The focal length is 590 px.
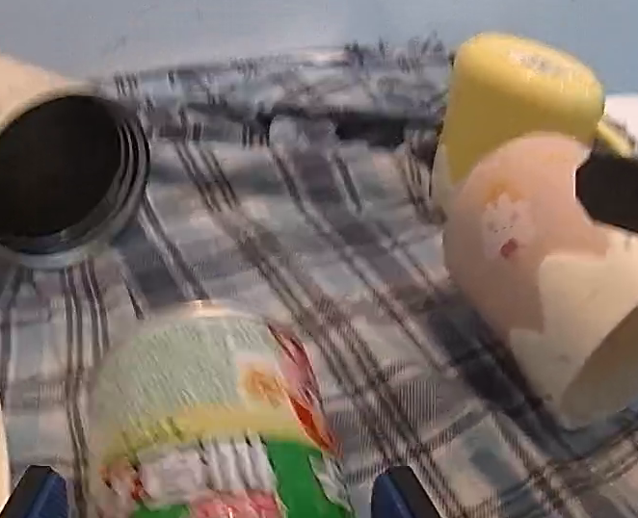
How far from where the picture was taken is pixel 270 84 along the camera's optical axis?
0.39 meters

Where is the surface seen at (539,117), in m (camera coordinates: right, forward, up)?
(0.105, 0.261, 0.067)

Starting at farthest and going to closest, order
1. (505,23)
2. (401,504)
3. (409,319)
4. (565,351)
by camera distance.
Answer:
(505,23), (409,319), (565,351), (401,504)

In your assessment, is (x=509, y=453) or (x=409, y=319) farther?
(x=409, y=319)

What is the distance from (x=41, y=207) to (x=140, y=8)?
236 millimetres

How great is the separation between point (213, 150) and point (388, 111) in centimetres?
12.7

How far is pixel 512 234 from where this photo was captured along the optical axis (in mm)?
201

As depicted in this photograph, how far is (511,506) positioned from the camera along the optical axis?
177 millimetres

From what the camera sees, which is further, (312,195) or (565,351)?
(312,195)

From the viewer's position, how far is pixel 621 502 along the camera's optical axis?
18.0 centimetres

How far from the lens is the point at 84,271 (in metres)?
0.24

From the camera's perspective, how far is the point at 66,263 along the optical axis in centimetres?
24.4

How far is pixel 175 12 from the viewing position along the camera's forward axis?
0.44 meters

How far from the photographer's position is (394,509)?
99mm

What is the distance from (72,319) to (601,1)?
2.488 feet

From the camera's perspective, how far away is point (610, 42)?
0.73 metres

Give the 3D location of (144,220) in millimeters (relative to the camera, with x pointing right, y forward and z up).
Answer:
(-85, 282, 20)

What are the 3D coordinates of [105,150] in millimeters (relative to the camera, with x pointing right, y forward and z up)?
(-100, 268, 54)

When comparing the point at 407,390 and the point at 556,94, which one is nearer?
the point at 407,390

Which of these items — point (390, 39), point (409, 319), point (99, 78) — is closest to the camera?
point (409, 319)

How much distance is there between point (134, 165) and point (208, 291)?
7.1 cm

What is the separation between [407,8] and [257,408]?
0.51m

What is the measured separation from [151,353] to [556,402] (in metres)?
0.13
